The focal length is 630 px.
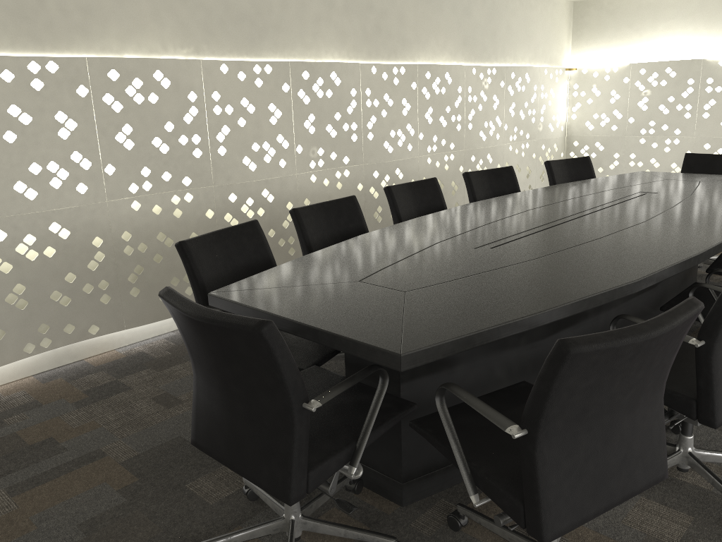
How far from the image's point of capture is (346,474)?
59.1 inches

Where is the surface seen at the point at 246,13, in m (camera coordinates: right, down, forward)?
(-0.63, -1.42, 3.44)

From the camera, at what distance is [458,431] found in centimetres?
154

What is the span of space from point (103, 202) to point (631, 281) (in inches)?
92.3

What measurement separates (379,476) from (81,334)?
1809 mm

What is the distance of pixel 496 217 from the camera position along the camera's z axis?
9.07 ft

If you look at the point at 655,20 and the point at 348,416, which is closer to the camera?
the point at 348,416

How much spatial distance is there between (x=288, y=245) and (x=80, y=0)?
1.69m

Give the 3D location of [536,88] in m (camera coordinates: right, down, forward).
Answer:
(1.60, -1.67, 5.71)

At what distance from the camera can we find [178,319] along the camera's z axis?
4.97 feet

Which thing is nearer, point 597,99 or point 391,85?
point 391,85

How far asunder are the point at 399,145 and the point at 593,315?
259 cm

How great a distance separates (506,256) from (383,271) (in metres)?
0.44

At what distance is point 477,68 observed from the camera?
5.03 meters

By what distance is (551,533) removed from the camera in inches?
49.2

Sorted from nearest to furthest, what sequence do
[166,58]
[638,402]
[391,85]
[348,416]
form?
[638,402], [348,416], [166,58], [391,85]

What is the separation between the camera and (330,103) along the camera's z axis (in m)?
3.90

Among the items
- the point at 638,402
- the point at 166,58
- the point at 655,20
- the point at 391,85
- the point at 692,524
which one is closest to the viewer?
the point at 638,402

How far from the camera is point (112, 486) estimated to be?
2029 mm

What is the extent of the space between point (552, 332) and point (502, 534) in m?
0.72

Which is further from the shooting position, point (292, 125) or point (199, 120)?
point (292, 125)

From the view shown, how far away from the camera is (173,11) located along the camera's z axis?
10.3ft

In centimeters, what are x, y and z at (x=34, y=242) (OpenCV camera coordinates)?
(-144, -13, 276)
